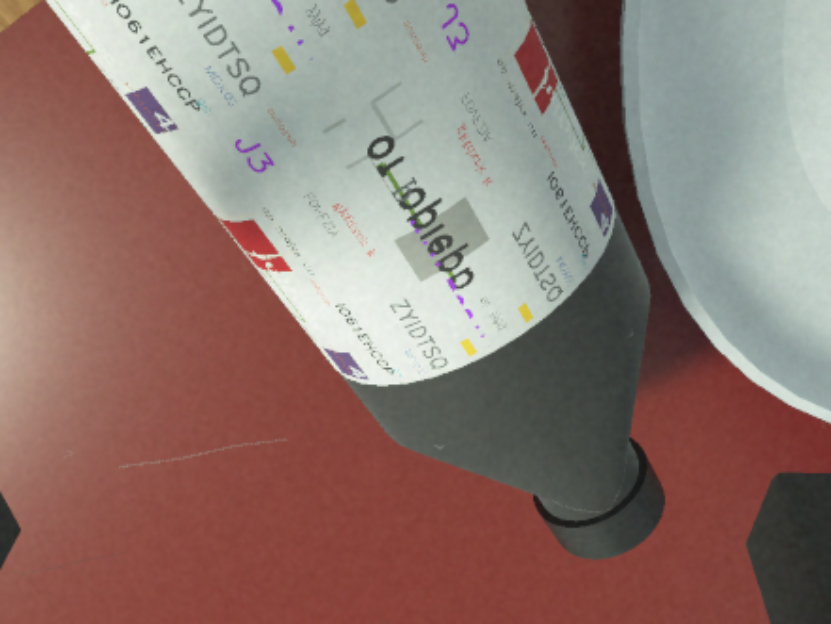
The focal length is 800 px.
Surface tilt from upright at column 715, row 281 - 58 deg
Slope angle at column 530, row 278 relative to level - 24 deg
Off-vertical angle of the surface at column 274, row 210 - 58 deg
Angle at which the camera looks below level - 61 deg
